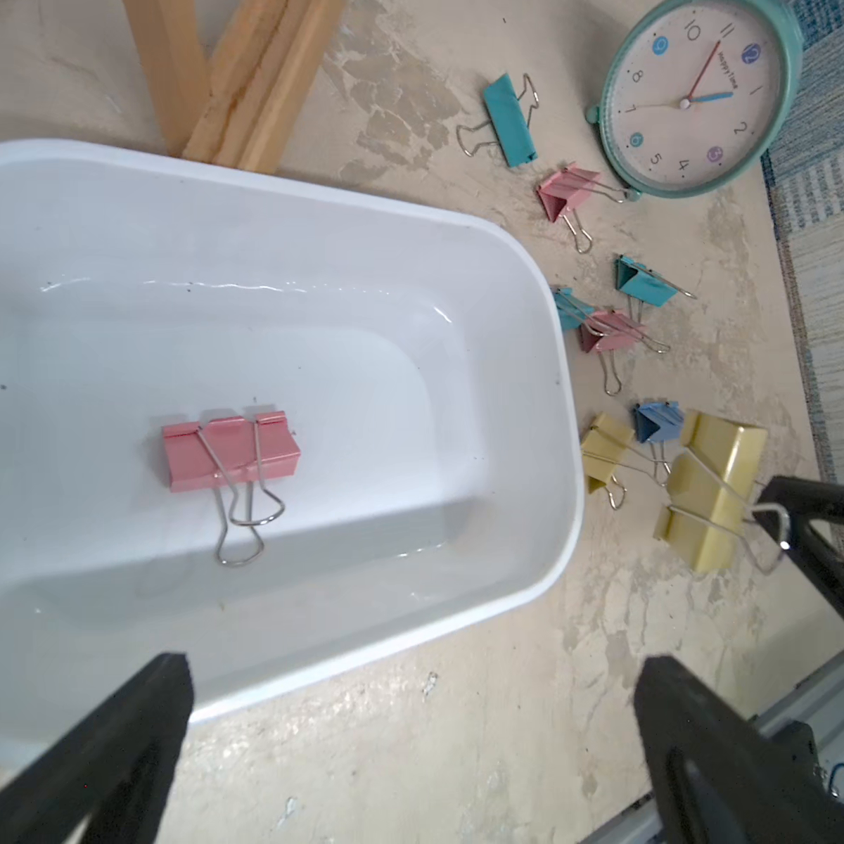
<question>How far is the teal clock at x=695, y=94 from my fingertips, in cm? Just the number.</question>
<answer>40.2</answer>
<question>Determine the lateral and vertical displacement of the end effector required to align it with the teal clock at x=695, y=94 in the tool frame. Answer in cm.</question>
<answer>right 19.5 / up 12.4</answer>
